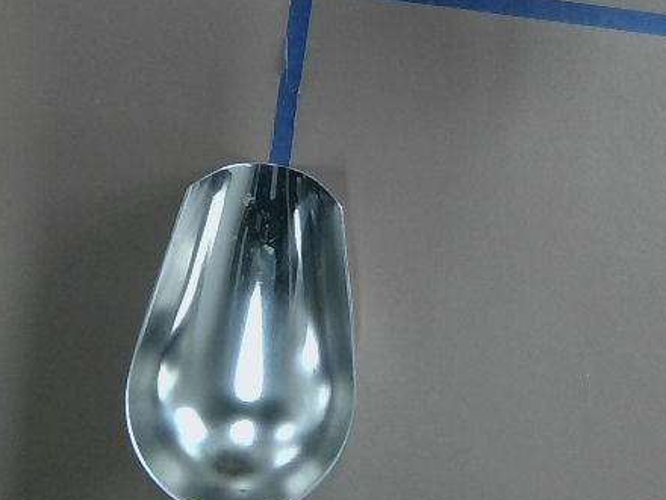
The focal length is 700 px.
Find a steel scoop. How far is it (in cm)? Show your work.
Pixel: (239, 353)
Edge pixels: (136, 340), (353, 340)
Apparent span = 353 - 136 = 217 px
Actual span: about 9.6 cm
Depth = focal length * actual span / apparent span = 700 * 9.6 / 217 = 31.0 cm
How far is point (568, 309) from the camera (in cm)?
33.4
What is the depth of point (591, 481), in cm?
33.6
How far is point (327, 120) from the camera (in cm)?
33.1
